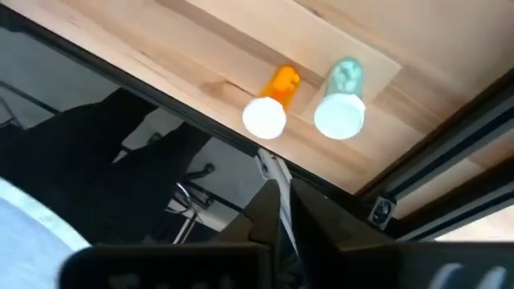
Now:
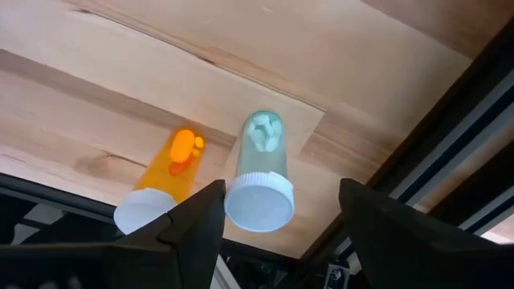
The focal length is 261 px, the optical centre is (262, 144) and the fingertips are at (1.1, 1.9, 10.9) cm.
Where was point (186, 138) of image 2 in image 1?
[288, 73]
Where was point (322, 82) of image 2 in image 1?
[405, 39]
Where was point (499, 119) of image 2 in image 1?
out of view
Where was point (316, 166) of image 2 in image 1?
[386, 113]
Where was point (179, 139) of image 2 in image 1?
[283, 73]
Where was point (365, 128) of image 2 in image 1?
[437, 84]
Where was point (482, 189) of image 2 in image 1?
out of view
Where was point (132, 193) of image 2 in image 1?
[254, 99]
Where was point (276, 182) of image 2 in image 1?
[354, 101]
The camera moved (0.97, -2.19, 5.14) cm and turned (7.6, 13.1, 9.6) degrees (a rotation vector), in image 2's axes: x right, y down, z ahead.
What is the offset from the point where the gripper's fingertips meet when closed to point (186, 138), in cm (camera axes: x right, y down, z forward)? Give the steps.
Same point in image 1: (288, 73)
Lens distortion: small
Corrected for the turn = (288, 73) rotated by (-7.6, -13.1, -9.6) degrees = (219, 110)
Shift in x = 219 - 186 = 33 px
Pixels from centre = 219 - 262 = -43 px
Depth = (focal length * move right - pixels from centre * move ahead) / shift = (261 * 0.97 - (-43) * 5.14) / 33 = (253.17 - (-221.02)) / 33 = 474.19 / 33 = 14.4 cm
Right of the camera = (x - centre x) * depth / focal length = (186 - 262) * 14.4 / 261 = -4.2 cm
Down from the camera = (y - centre y) * depth / focal length = (138 - 144) * 14.4 / 261 = -0.3 cm
From the fingertips = (right, down, depth) - fingertips = (-4.2, -0.3, 14.4) - (1.1, 1.9, 10.9) = (-5.3, -2.2, 3.5) cm
Between the fingers? no
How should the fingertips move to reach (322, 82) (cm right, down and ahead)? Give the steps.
Same point in image 1: (405, 39)
Lens distortion: small
Corrected for the turn = (405, 39) rotated by (-7.6, -13.1, -9.6) degrees = (317, 69)
Shift in y = 69 - 82 = -13 px
Pixels from centre = 69 - 144 = -75 px
Depth = (focal length * move down - pixels from centre * move ahead) / shift = (261 * (-2.19) - (-75) * 5.14) / (-13) = (-571.59 - (-385.5)) / (-13) = -186.09 / (-13) = 14.3 cm
Right of the camera = (x - centre x) * depth / focal length = (322 - 262) * 14.3 / 261 = 3.3 cm
Down from the camera = (y - centre y) * depth / focal length = (82 - 144) * 14.3 / 261 = -3.4 cm
From the fingertips = (right, down, depth) - fingertips = (3.3, -3.4, 14.3) - (1.1, 1.9, 10.9) = (2.2, -5.3, 3.4) cm
Between the fingers? no
